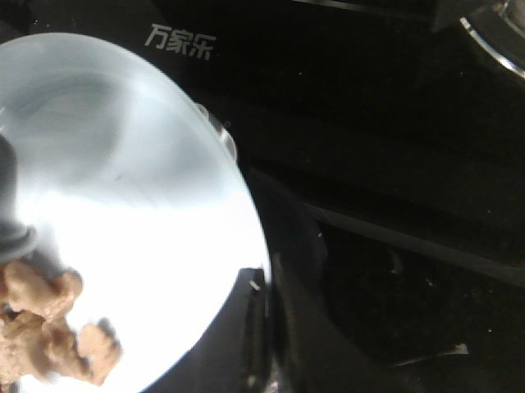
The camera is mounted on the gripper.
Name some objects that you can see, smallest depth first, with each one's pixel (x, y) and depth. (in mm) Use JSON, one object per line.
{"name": "brown food piece", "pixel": [21, 341], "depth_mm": 155}
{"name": "brown food piece", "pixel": [100, 349], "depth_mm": 155}
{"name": "brown food piece", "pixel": [28, 289], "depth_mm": 156}
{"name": "brown food piece", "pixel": [59, 346], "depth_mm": 156}
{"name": "black gas stove", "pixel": [381, 143], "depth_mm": 205}

